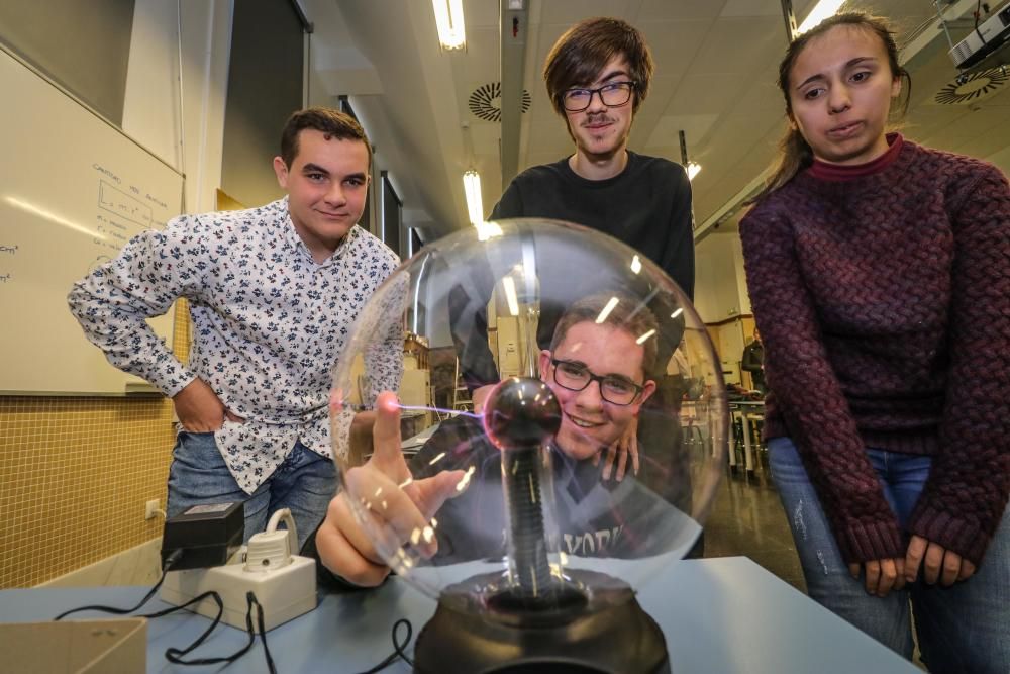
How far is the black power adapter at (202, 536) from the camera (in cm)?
54.5
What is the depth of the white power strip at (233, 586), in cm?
51.3
